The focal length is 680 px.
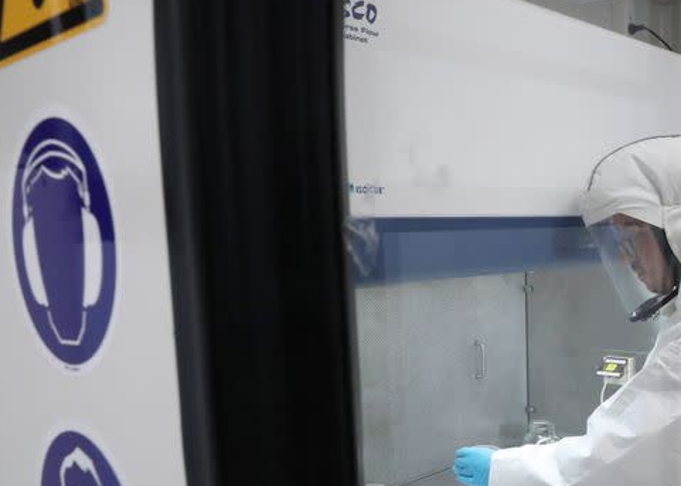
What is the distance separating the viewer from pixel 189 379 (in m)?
0.29

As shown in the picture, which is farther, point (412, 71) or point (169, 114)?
point (412, 71)

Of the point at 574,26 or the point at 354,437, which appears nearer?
the point at 354,437

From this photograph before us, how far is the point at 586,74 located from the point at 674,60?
0.92ft

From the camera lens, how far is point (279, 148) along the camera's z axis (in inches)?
11.8

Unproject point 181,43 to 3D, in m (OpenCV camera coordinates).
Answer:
(-0.06, -0.08, 0.28)

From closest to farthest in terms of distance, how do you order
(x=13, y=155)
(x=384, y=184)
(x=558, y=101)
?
1. (x=13, y=155)
2. (x=384, y=184)
3. (x=558, y=101)

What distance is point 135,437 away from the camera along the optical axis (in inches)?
13.0

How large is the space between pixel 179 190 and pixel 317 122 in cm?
7

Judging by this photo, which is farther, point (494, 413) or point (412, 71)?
point (494, 413)

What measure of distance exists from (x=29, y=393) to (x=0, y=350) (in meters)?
0.04

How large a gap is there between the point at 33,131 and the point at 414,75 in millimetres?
661

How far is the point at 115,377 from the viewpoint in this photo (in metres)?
0.34

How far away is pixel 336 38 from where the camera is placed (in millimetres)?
321

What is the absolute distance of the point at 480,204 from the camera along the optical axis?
40.5 inches

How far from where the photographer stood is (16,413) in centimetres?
44

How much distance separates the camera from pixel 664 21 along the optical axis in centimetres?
163

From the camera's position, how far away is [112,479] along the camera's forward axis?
350 millimetres

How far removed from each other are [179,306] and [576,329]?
158 cm

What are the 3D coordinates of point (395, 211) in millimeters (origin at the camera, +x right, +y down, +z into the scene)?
(75, -41, 921)

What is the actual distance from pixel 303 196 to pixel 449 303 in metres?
1.46

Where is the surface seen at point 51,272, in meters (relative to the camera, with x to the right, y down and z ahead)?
(-0.15, 0.02, 0.38)

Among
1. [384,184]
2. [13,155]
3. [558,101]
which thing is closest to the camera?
[13,155]
